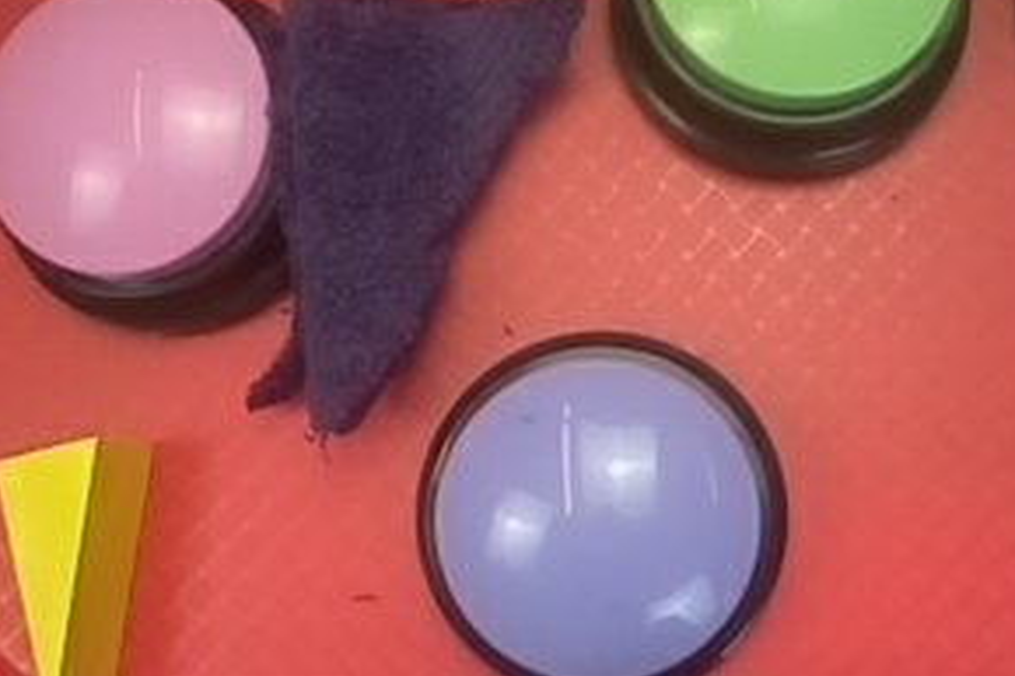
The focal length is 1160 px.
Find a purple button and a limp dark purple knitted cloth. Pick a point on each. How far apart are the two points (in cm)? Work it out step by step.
Purple button: at (610, 516), depth ≈ 24.7 cm
Limp dark purple knitted cloth: at (386, 162), depth ≈ 25.4 cm
Offset across the image ≈ 9.2 cm
Depth offset = 25.4 − 24.7 = 0.7 cm
Total distance = √(offset across the image² + depth offset²) = √(9.2² + 0.7²) = 9.2 cm
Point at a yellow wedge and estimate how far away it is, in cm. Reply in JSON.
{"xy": [75, 558], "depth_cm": 25.7}
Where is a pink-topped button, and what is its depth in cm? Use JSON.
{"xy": [131, 141], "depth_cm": 25.7}
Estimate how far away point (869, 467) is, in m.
0.286
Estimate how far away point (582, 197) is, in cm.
28.6
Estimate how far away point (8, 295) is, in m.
0.284
